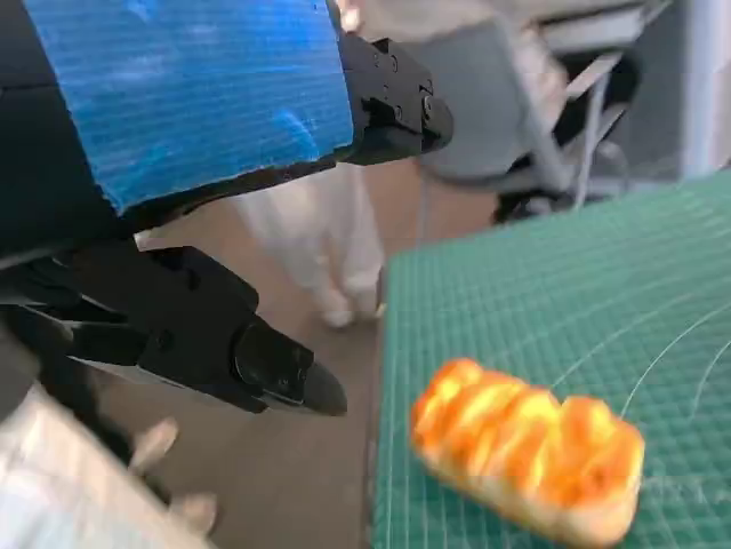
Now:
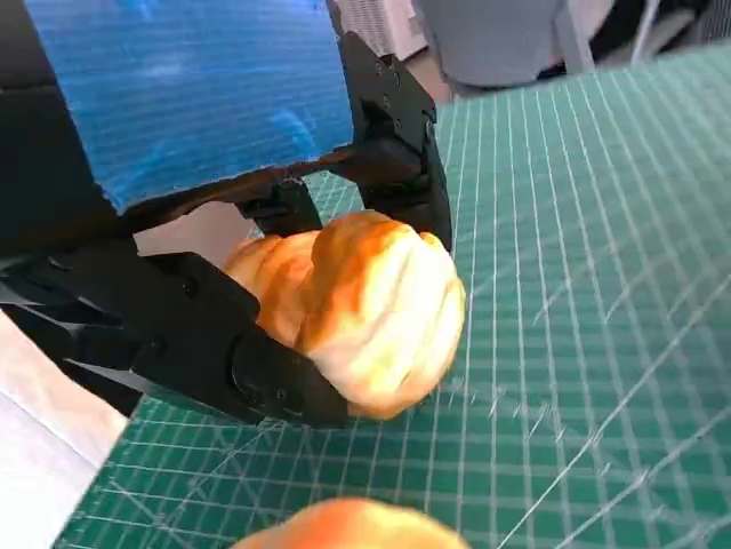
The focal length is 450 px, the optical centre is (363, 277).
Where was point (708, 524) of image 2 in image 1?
out of view
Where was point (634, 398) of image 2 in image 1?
out of view
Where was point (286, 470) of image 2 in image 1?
out of view
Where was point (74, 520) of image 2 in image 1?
out of view
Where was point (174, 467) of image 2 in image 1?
out of view
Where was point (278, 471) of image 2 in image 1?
out of view
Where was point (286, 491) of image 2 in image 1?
out of view
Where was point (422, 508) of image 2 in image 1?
out of view
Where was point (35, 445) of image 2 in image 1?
out of view
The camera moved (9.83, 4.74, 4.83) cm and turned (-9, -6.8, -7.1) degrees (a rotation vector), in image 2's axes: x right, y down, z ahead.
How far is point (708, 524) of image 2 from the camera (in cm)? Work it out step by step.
Match in image 1: out of view, so can't triangulate
Depth: about 11.4 cm
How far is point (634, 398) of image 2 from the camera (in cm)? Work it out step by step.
Match in image 1: out of view, so can't triangulate
Depth: about 14.2 cm
